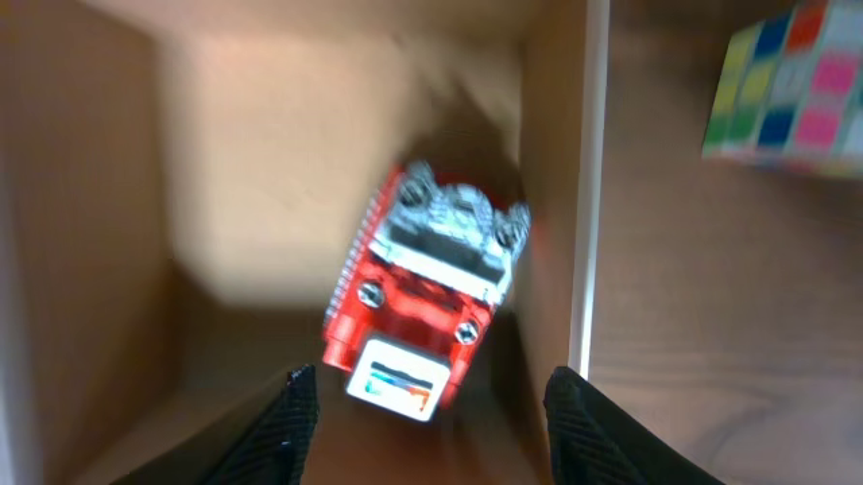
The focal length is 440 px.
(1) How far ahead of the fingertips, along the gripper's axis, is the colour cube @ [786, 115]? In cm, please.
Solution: 10.3
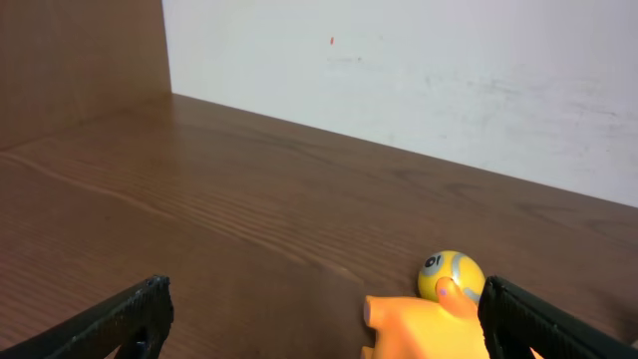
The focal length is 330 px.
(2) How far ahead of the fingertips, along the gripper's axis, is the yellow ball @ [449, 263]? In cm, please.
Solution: 15.0
